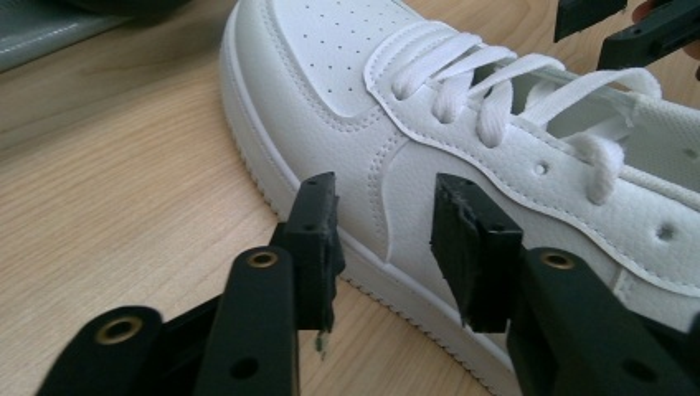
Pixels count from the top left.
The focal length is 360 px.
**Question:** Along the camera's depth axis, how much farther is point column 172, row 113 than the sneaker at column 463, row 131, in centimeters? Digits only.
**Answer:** 5.4

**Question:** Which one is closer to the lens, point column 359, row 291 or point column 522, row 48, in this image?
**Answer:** point column 359, row 291

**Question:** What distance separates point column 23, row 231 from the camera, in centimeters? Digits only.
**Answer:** 12.7

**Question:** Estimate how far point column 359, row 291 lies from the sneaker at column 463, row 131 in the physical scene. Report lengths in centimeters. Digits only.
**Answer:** 8.3

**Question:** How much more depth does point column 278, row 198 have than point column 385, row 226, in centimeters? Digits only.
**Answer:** 2.6

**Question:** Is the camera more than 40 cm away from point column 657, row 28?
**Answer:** nope

